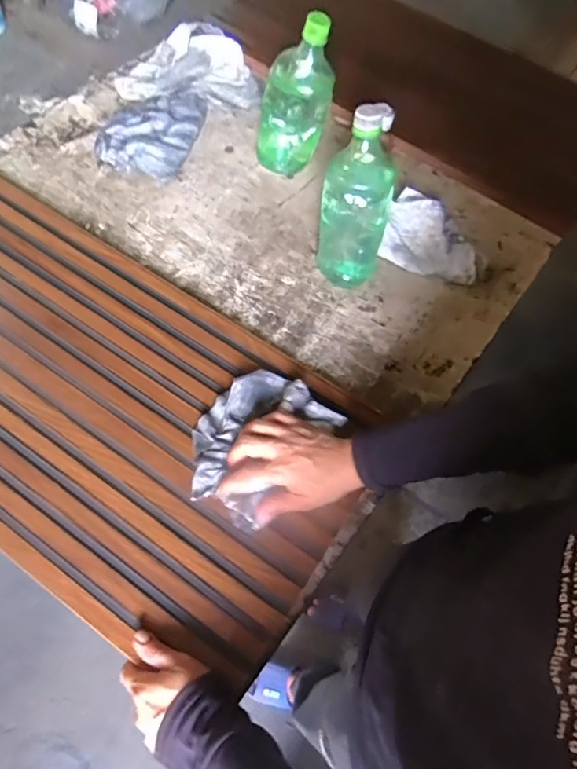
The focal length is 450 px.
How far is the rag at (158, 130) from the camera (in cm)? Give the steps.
Opposite edges: (97, 136), (199, 135)
Physical size ≈ 16.3 cm
Apparent size = √((199 − 97)² + (136 − 135)²) = 102 px
Depth = focal length × physical size ÷ apparent size = 450 × 16.3 ÷ 102 = 71.9 cm
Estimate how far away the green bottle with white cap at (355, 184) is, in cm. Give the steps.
Opposite edges: (373, 103), (342, 287)
Physical size ≈ 23.2 cm
Apparent size = √((373 − 342)² + (287 − 103)²) = 187 px
Depth = focal length × physical size ÷ apparent size = 450 × 23.2 ÷ 187 = 55.8 cm
